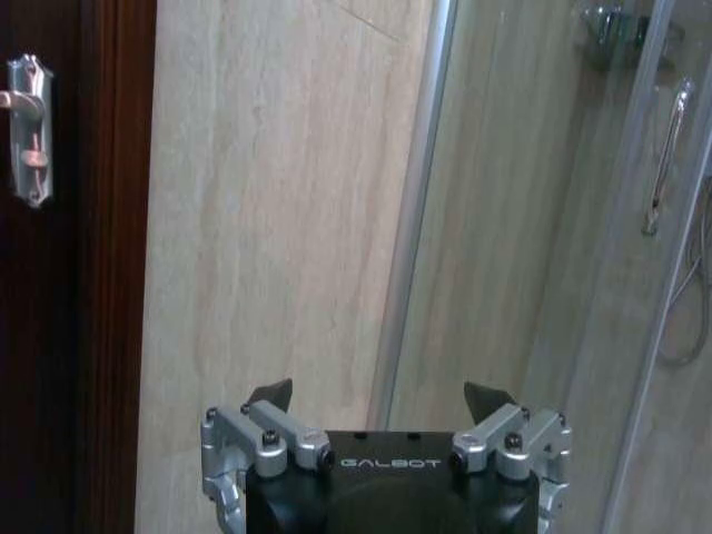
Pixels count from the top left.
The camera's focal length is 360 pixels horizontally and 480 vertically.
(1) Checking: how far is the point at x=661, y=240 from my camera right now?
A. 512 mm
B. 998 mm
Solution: A. 512 mm
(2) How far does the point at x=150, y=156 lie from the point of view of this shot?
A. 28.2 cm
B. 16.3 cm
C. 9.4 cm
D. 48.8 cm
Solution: D. 48.8 cm
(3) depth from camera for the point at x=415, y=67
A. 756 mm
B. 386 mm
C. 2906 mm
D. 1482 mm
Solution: A. 756 mm
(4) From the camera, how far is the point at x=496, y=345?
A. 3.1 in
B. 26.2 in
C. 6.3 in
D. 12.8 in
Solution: B. 26.2 in
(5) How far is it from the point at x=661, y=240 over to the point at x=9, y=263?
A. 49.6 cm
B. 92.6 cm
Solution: B. 92.6 cm
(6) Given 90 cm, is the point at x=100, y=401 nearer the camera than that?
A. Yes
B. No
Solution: A. Yes
